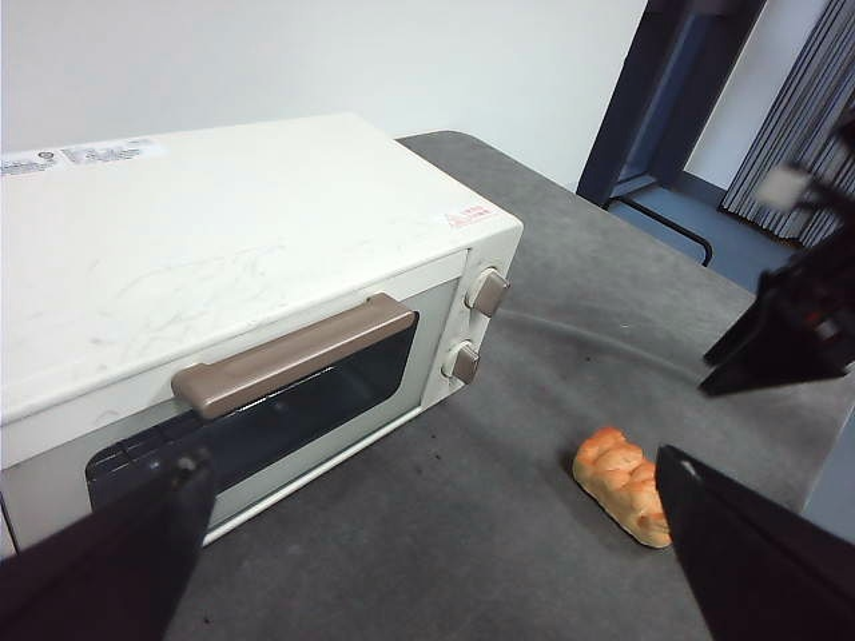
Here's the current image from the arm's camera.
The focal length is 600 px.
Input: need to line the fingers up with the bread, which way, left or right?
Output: Right.
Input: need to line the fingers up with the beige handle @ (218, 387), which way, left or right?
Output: Left.
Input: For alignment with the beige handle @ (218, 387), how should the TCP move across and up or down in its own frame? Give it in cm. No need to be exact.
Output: Left by 10 centimeters, down by 5 centimeters.
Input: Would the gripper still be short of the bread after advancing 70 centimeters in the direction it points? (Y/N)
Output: N.
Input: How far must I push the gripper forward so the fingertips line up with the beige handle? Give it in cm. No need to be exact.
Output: Roughly 14 centimeters.
